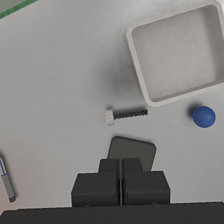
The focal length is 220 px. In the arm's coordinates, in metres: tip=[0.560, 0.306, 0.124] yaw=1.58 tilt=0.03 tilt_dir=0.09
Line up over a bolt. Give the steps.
Bolt: at (118, 115)
Going straight down, the gripper lands at: (118, 111)
Error right in the image ≈ -0.001 m
Error up in the image ≈ -0.003 m
Image right, in the arm's axes = (cos(yaw), sin(yaw)) = (cos(1.58), sin(1.58)) = (-0.009, 1.000)
Image up, in the arm's axes = (-sin(yaw), cos(yaw)) = (-1.000, -0.009)
Move = error right × image right + error up × image up = -0.001 × (-0.009, 1.000) + (-0.003) × (-1.000, -0.009) = (0.003, -0.001) m
Goal = tip + move = (0.560, 0.306) + (0.003, -0.001) = (0.563, 0.305) m
Distance to move = √(0.003² + (-0.001)²) = 0.003 m
Lined up before the move (within 0.02 m)? 0.003 < 0.02, so yes
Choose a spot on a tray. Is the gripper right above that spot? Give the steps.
Tray: at (181, 53)
Going straight down, the gripper lands at: (118, 111)
Error right in the image ≈ 0.095 m
Error up in the image ≈ 0.086 m
Image right, in the arm's axes = (cos(yaw), sin(yaw)) = (cos(1.58), sin(1.58)) = (-0.009, 1.000)
Image up, in the arm's axes = (-sin(yaw), cos(yaw)) = (-1.000, -0.009)
Move = error right × image right + error up × image up = 0.095 × (-0.009, 1.000) + 0.086 × (-1.000, -0.009) = (-0.087, 0.094) m
Goal = tip + move = (0.560, 0.306) + (-0.087, 0.094) = (0.473, 0.400) m
Distance to move = √((-0.087)² + 0.094²) = 0.128 m
Lined up (within 0.02 m)? 0.128 ≥ 0.02, so no
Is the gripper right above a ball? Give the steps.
Ball: at (204, 116)
Going straight down, the gripper lands at: (118, 111)
Error right in the image ≈ 0.122 m
Error up in the image ≈ -0.003 m
Image right, in the arm's axes = (cos(yaw), sin(yaw)) = (cos(1.58), sin(1.58)) = (-0.009, 1.000)
Image up, in the arm's axes = (-sin(yaw), cos(yaw)) = (-1.000, -0.009)
Move = error right × image right + error up × image up = 0.122 × (-0.009, 1.000) + (-0.003) × (-1.000, -0.009) = (0.002, 0.122) m
Goal = tip + move = (0.560, 0.306) + (0.002, 0.122) = (0.562, 0.428) m
Distance to move = √(0.002² + 0.122²) = 0.122 m
Lined up (within 0.02 m)? 0.122 ≥ 0.02, so no
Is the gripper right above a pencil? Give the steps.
Pencil: at (5, 178)
Going straight down, the gripper lands at: (118, 111)
Error right in the image ≈ -0.183 m
Error up in the image ≈ -0.101 m
Image right, in the arm's axes = (cos(yaw), sin(yaw)) = (cos(1.58), sin(1.58)) = (-0.009, 1.000)
Image up, in the arm's axes = (-sin(yaw), cos(yaw)) = (-1.000, -0.009)
Move = error right × image right + error up × image up = -0.183 × (-0.009, 1.000) + (-0.101) × (-1.000, -0.009) = (0.103, -0.182) m
Goal = tip + move = (0.560, 0.306) + (0.103, -0.182) = (0.663, 0.124) m
Distance to move = √(0.103² + (-0.182)²) = 0.209 m
Lined up (within 0.02 m)? 0.209 ≥ 0.02, so no
